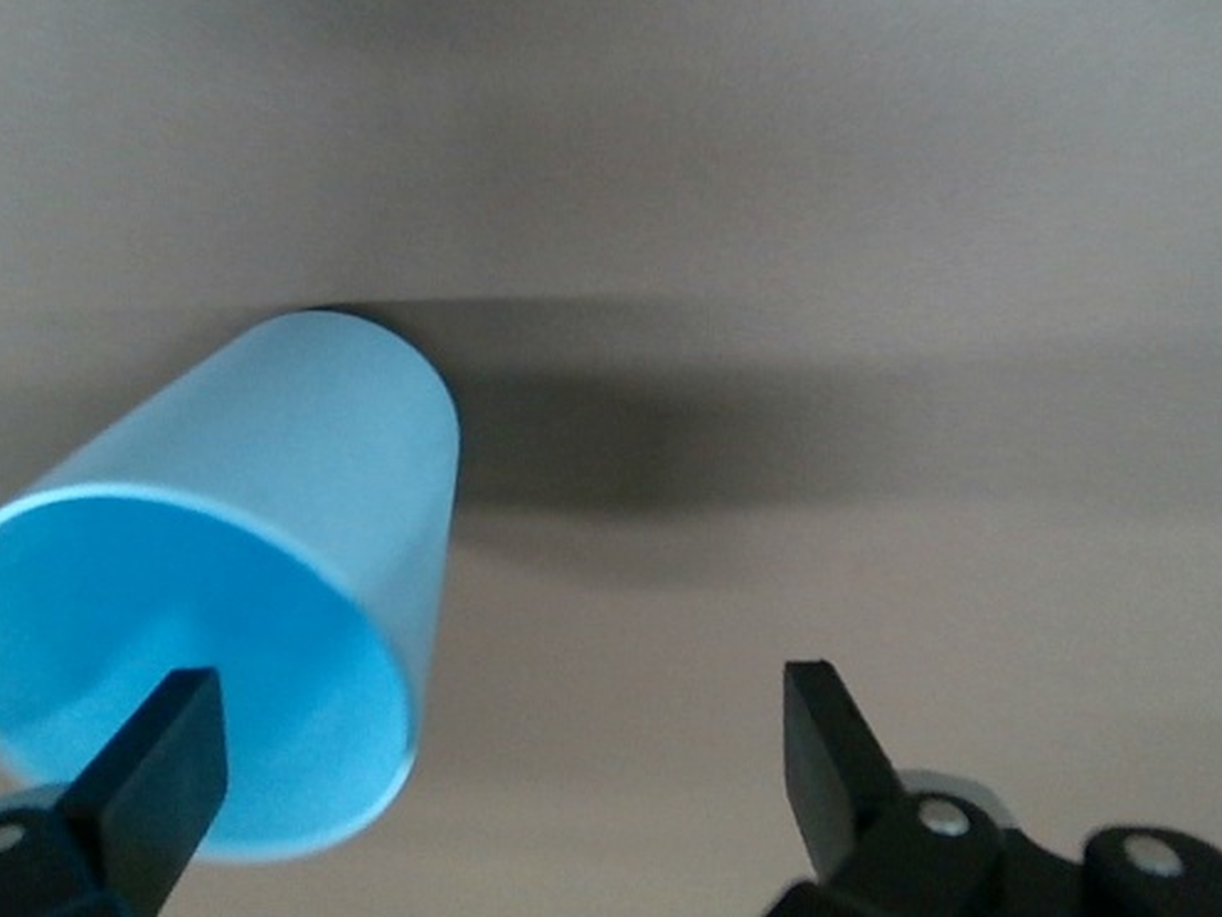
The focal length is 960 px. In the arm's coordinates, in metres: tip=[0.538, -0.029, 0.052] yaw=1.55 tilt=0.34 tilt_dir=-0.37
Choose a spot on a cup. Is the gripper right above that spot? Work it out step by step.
Cup: at (254, 582)
Where the gripper would land: (550, 487)
Offset right in the image ~ -0.060 m
Offset up in the image ~ -0.011 m
Image right, in the arm's axes = (cos(yaw), sin(yaw)) = (cos(1.55), sin(1.55)) = (0.021, 1.000)
Image up, in the arm's axes = (-sin(yaw), cos(yaw)) = (-1.000, 0.021)
Move = offset right * image right + offset up * image up = -0.060 * (0.021, 1.000) + (-0.011) * (-1.000, 0.021) = (0.010, -0.060) m
Goal = tip + move = (0.538, -0.029) + (0.010, -0.060) = (0.548, -0.089) m
Length of the move = sqrt(0.010**2 + (-0.060)**2) = 0.061 m
Lined up (within 0.02 m)? 0.061 >= 0.02, so no
